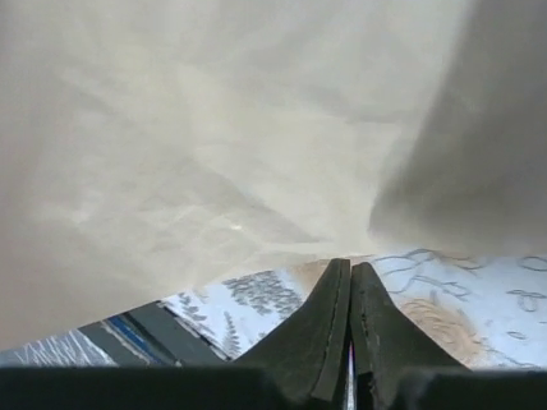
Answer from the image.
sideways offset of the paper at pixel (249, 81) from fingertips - Left by 3.0 centimetres
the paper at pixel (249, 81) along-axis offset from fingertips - 4.9 centimetres
